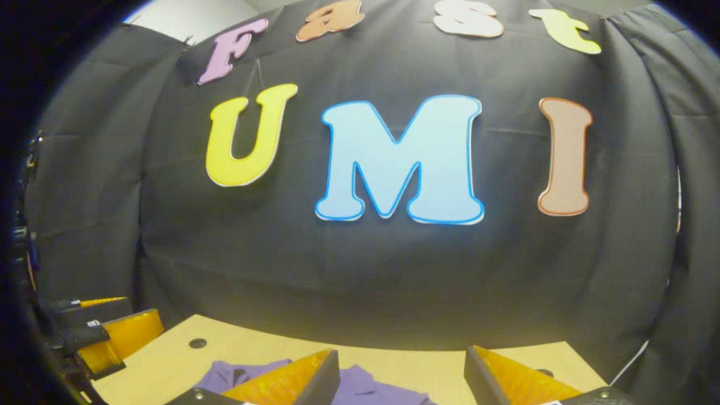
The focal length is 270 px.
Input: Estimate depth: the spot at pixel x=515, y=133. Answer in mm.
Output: Maybe 465 millimeters.
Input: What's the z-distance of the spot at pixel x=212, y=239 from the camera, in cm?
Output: 66.5 centimeters.
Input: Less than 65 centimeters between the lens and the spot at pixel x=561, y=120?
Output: Yes
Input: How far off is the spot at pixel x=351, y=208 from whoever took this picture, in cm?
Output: It's about 55.8 centimeters away.
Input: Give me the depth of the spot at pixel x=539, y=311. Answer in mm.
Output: Depth: 450 millimeters.
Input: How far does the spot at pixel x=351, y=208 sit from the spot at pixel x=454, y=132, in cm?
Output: Roughly 27.8 centimeters in a straight line.
